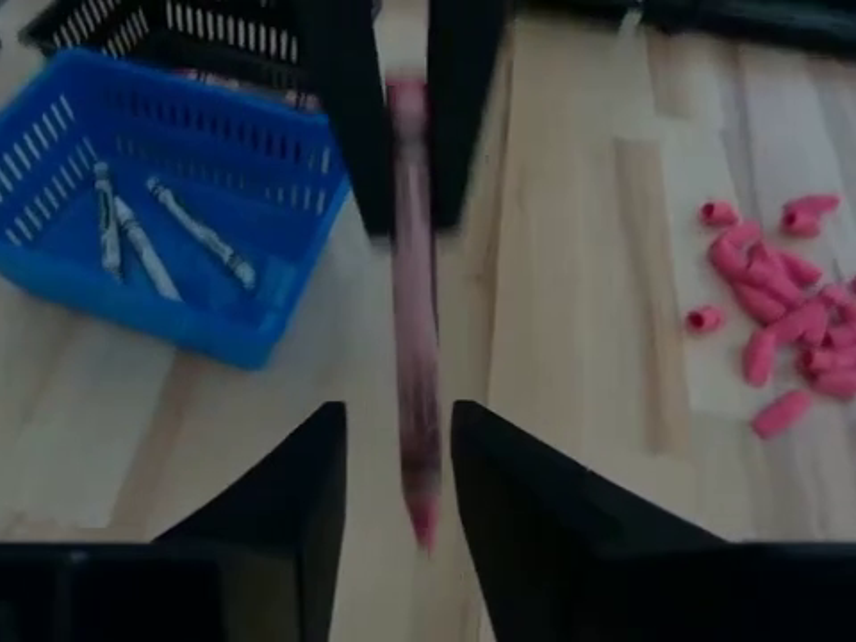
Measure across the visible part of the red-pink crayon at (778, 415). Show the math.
Physical size ≈ 3.0 cm
Endpoints: (754, 432), (808, 396)
Apparent size = √((808 - 754)² + (432 - 396)²) = 65 px
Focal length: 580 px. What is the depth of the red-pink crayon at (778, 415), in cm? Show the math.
Distance from the camera = focal length × physical size / apparent size = 580 × 3.0 / 65 = 26.8 cm
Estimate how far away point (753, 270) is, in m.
0.291
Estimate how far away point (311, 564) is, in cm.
6.5
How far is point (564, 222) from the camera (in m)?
0.314
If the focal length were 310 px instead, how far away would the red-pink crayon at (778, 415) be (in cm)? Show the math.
Distance from the camera = focal length × physical size / apparent size = 310 × 3.0 / 65 = 14.3 cm
